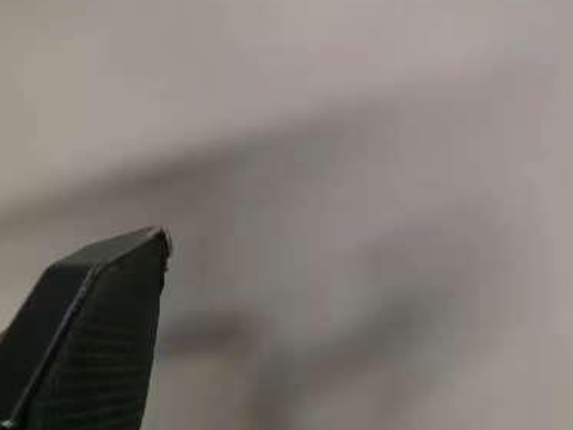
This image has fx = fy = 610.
> Under 40mm from the camera, the surface at column 99, row 370? (yes/no)
no
> Any idea how far the surface at column 106, row 418 is from the surface at column 100, row 284 (mm)?
16
> Please verify whether the lens is less than 150mm from the surface at column 106, row 418. (yes/no)
yes
> Length of the straight line joining the surface at column 94, row 346 and the surface at column 142, row 294 (mm)?
17
> Where along the depth axis is the surface at column 120, row 373, counting from the camera (mm)?
80
